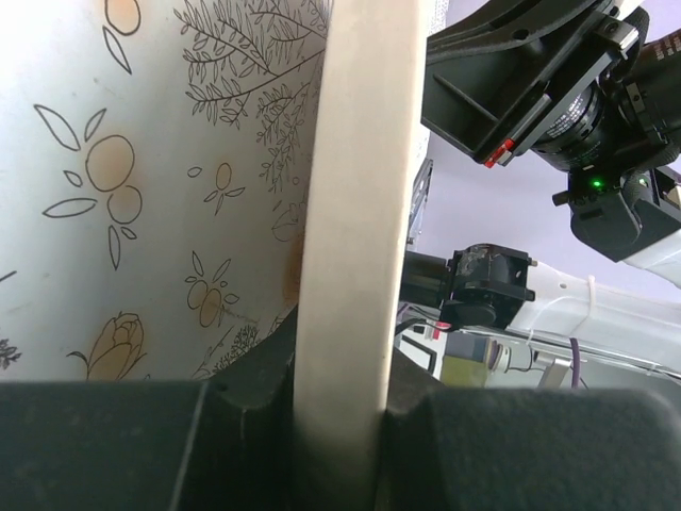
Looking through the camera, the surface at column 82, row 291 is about 8.6cm away.
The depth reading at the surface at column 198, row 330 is 13.1cm.
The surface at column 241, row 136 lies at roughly 13.1cm from the camera.
